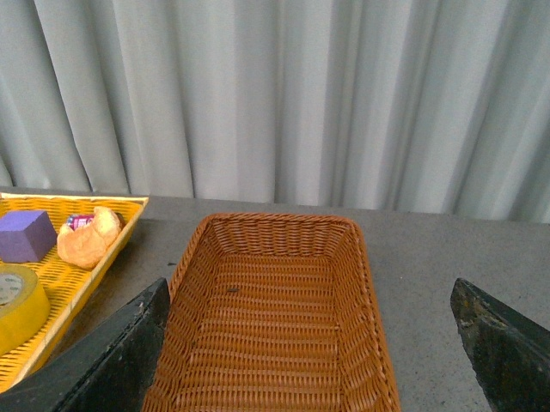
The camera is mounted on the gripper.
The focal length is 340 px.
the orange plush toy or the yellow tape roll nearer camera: yellow tape roll
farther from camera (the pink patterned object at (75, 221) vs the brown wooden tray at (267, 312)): pink patterned object
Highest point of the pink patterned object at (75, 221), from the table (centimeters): 5.9
